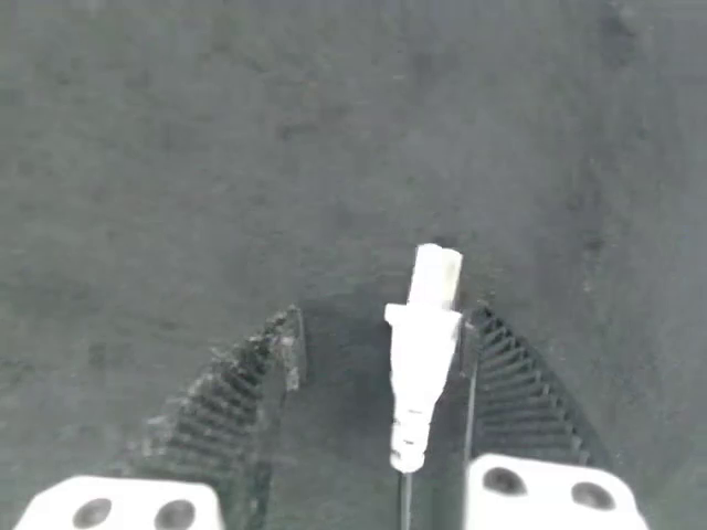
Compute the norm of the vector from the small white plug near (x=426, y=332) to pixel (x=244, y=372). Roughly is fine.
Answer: The distance is about 42 mm.
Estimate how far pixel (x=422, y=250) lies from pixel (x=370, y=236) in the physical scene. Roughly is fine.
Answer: I get 14 mm.
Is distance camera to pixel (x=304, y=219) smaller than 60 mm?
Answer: no
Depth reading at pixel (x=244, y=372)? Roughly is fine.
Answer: Around 102 mm.
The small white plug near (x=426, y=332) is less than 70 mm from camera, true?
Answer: no
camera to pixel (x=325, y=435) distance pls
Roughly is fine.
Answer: Close to 133 mm.
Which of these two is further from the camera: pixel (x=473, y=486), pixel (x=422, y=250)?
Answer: The farther one is pixel (x=422, y=250).
